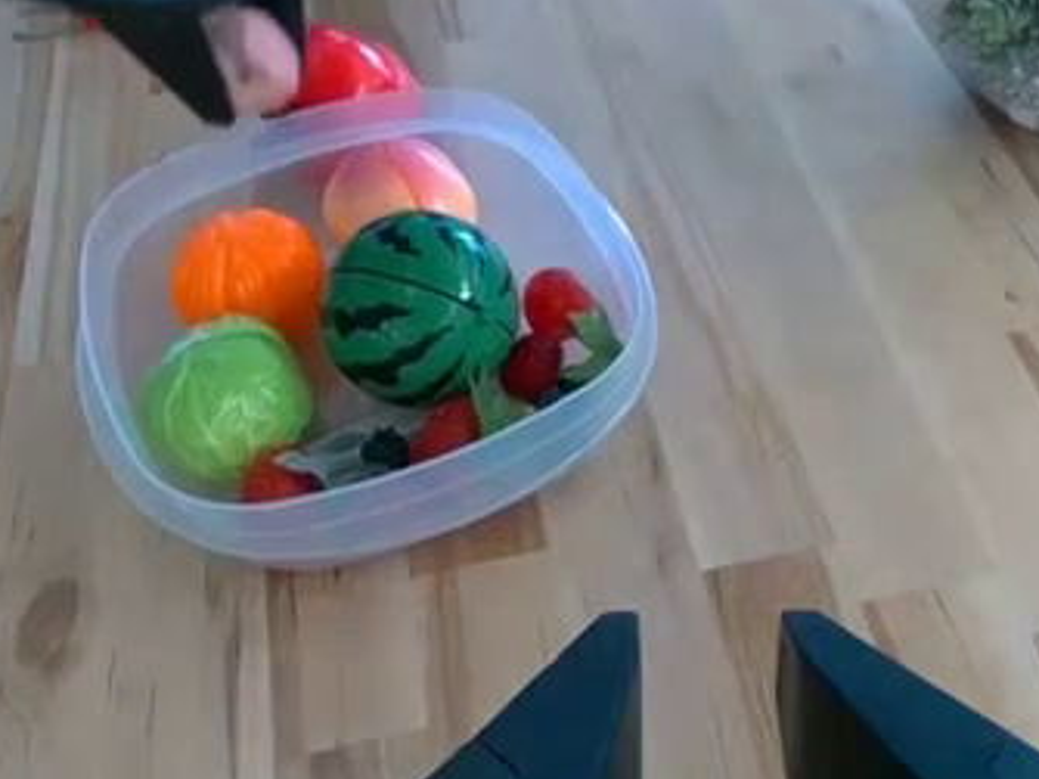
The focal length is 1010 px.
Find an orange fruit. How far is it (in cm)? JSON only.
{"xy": [246, 262], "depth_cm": 32.2}
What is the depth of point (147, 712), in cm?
28.8
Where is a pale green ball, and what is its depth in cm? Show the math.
Location: (224, 386)
Endpoints: (153, 447), (294, 351)
Size in pixels = sqrt((294 - 153)^2 + (447 - 351)^2) = 171 px
True size ≈ 5.0 cm
Depth = focal length * true size / size in pixels = 1010 * 5.0 / 171 = 29.5 cm
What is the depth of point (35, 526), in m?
0.32
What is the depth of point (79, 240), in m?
0.40
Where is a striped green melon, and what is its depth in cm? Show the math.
Location: (426, 290)
Endpoints: (420, 212), (420, 405)
Size in pixels = 405 - 212 = 193 px
True size ≈ 5.7 cm
Depth = focal length * true size / size in pixels = 1010 * 5.7 / 193 = 29.8 cm
